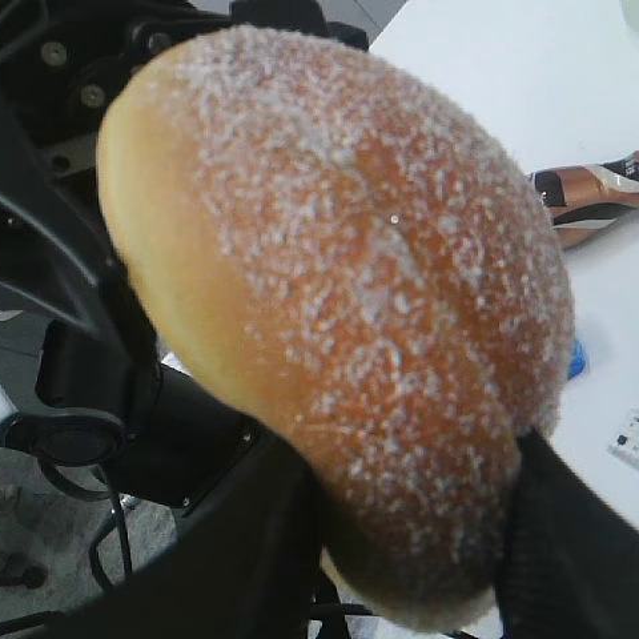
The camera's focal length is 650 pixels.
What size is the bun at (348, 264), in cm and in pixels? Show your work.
Actual size ≈ 7.9 cm
Opposite edges: (190, 41), (509, 491)
Apparent size = √((509 − 190)² + (491 − 41)²) = 552 px
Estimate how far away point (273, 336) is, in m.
0.084
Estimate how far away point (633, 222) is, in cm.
45.2
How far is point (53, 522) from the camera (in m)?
2.107
